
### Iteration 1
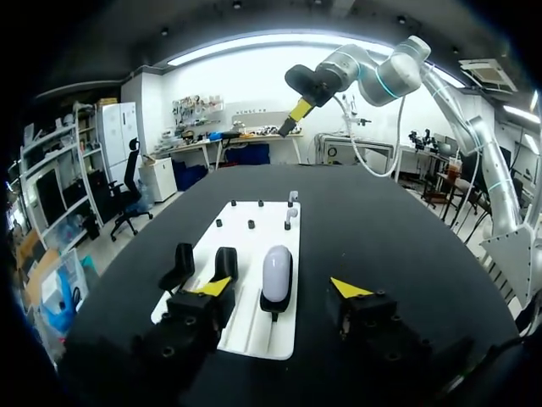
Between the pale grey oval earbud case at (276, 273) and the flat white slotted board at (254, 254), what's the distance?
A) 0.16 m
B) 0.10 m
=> B
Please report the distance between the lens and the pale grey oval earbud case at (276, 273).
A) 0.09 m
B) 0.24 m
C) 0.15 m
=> C
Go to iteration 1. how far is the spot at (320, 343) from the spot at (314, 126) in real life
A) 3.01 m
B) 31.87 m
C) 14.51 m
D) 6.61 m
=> A

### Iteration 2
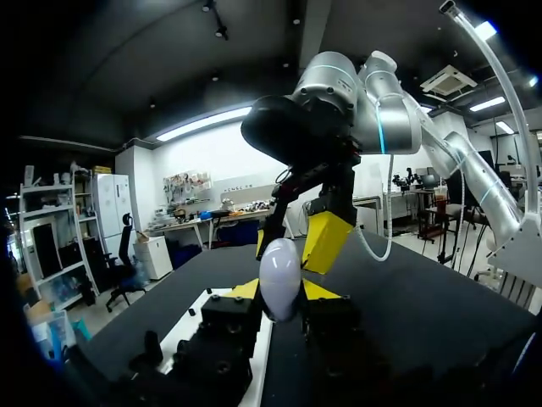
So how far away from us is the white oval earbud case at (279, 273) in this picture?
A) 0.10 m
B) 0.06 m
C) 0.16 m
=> A
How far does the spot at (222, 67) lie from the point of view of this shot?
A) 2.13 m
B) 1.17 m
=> A

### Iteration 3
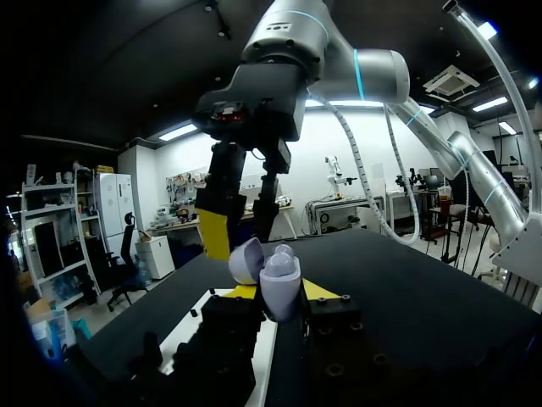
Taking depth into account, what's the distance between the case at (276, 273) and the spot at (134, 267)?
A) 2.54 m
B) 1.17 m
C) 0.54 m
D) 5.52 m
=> A
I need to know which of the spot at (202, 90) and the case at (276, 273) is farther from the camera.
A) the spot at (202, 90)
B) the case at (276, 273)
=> A
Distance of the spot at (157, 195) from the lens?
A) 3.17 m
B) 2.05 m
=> A
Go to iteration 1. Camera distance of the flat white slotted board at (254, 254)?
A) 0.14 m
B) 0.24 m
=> B
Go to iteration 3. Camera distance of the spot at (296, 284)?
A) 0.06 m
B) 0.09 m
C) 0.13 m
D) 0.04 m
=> B
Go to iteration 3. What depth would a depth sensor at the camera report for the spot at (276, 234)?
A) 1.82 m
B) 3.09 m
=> B
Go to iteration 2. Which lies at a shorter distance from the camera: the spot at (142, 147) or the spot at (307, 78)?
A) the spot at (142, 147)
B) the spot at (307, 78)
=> B
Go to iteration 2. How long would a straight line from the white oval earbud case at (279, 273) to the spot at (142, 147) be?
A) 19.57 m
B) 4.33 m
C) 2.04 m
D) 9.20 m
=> B
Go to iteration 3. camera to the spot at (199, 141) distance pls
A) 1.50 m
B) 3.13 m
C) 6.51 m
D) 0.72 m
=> B
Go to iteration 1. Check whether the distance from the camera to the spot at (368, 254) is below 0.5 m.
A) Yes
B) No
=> A
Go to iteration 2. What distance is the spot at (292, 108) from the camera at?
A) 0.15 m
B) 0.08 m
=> A
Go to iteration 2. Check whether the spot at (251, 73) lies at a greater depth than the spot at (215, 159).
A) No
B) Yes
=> A
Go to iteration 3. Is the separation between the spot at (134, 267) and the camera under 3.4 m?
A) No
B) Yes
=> B
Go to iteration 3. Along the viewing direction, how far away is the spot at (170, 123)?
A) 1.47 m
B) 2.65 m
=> B
